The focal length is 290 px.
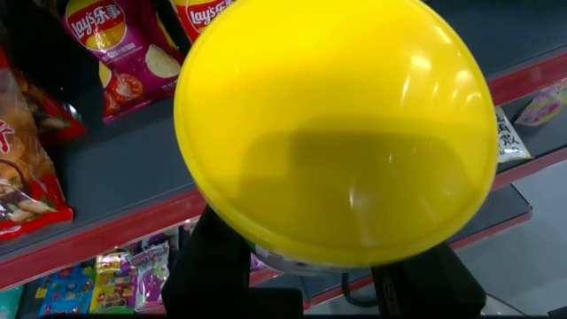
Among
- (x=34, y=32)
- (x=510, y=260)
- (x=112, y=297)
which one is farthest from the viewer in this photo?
(x=510, y=260)

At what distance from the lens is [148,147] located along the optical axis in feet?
1.296

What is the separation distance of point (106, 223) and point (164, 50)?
0.253 metres

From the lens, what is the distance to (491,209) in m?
1.046

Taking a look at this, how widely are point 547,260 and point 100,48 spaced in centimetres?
144.8

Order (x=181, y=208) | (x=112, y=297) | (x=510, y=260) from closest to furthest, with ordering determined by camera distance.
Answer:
(x=181, y=208) → (x=112, y=297) → (x=510, y=260)

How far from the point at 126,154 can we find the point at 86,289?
1.684 ft

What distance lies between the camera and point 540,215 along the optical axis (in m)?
1.084

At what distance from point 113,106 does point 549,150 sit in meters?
0.990

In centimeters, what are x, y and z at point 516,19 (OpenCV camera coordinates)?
(32.9, -20.3, 39.5)

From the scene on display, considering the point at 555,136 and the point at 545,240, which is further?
the point at 545,240

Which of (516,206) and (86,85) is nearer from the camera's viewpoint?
(86,85)

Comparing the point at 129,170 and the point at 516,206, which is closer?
the point at 129,170

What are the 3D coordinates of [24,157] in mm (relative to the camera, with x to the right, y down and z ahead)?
(-315, -9, 354)

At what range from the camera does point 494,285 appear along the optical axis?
3.284 feet

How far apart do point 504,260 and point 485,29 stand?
986mm

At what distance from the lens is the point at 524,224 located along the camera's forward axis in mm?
1075

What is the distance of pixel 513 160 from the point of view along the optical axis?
0.723 m

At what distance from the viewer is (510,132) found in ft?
2.450

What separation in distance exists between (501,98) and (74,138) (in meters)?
0.595

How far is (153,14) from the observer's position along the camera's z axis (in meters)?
0.427

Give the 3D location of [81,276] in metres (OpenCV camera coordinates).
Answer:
(-0.501, 0.282, 0.722)

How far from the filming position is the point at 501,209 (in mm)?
1042
